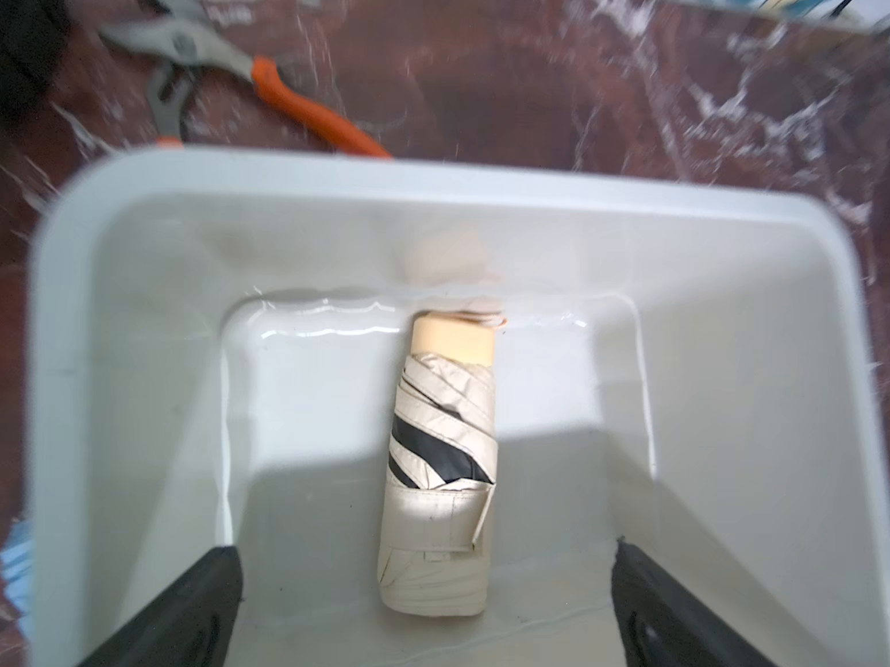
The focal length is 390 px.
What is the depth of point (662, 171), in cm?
33.8
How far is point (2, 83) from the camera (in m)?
0.192
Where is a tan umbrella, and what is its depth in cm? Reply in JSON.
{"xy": [440, 477], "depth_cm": 21.8}
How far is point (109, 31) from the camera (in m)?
0.227
